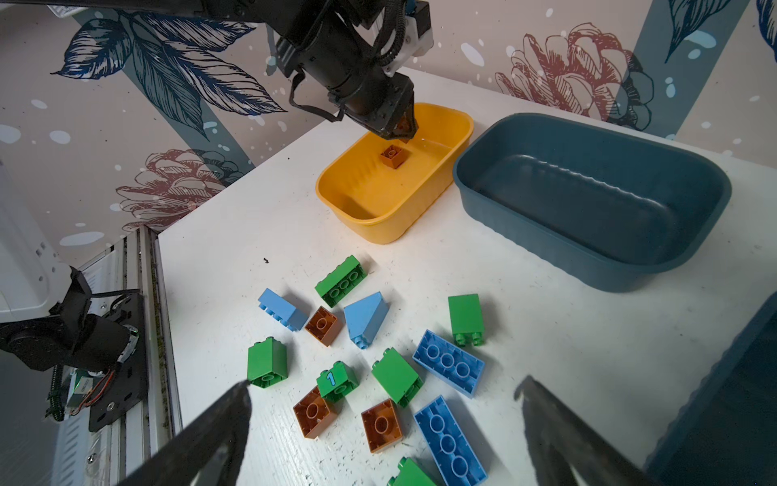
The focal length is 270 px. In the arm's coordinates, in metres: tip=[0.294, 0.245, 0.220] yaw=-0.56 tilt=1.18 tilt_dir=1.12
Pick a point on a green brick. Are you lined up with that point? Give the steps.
Green brick: pixel (349, 274)
Where the gripper would land if it went straight down: (441, 448)
Gap right in the picture ≈ -0.096 m
Gap up in the picture ≈ 0.177 m
Picture right, in the arm's axes = (cos(yaw), sin(yaw)) = (cos(-0.56), sin(-0.56)) = (0.847, -0.531)
Picture up, in the arm's axes = (-sin(yaw), cos(yaw)) = (0.531, 0.847)
Move = gap right × picture right + gap up × picture up = -0.096 × (0.847, -0.531) + 0.177 × (0.531, 0.847) = (0.013, 0.201) m
New position = tip + move = (0.294, 0.245) + (0.013, 0.201) = (0.307, 0.446) m
Distance to move = √(0.013² + 0.201²) = 0.201 m
Lined up (within 0.02 m)? 0.201 ≥ 0.02, so no
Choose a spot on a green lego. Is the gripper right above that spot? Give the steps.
Green lego: pixel (395, 373)
Where the gripper would land if it went straight down: (441, 448)
Gap right in the picture ≈ -0.036 m
Gap up in the picture ≈ 0.055 m
Picture right, in the arm's axes = (cos(yaw), sin(yaw)) = (cos(-0.56), sin(-0.56)) = (0.847, -0.531)
Picture up, in the arm's axes = (-sin(yaw), cos(yaw)) = (0.531, 0.847)
Move = gap right × picture right + gap up × picture up = -0.036 × (0.847, -0.531) + 0.055 × (0.531, 0.847) = (-0.001, 0.066) m
New position = tip + move = (0.294, 0.245) + (-0.001, 0.066) = (0.293, 0.311) m
Distance to move = √((-0.001)² + 0.066²) = 0.066 m
Lined up (within 0.02 m)? 0.066 ≥ 0.02, so no
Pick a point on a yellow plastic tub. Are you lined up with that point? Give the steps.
Yellow plastic tub: pixel (378, 198)
Where the gripper would land if it went straight down: (441, 448)
Gap right in the picture ≈ -0.062 m
Gap up in the picture ≈ 0.321 m
Picture right, in the arm's axes = (cos(yaw), sin(yaw)) = (cos(-0.56), sin(-0.56)) = (0.847, -0.531)
Picture up, in the arm's axes = (-sin(yaw), cos(yaw)) = (0.531, 0.847)
Move = gap right × picture right + gap up × picture up = -0.062 × (0.847, -0.531) + 0.321 × (0.531, 0.847) = (0.118, 0.305) m
New position = tip + move = (0.294, 0.245) + (0.118, 0.305) = (0.412, 0.550) m
Distance to move = √(0.118² + 0.305²) = 0.327 m
Lined up (within 0.02 m)? 0.327 ≥ 0.02, so no
